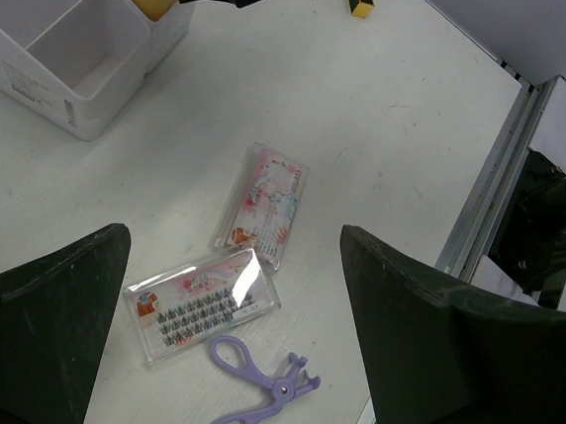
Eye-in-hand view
| range to the white box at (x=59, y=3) | 348mm |
| lateral correction for the white box | left |
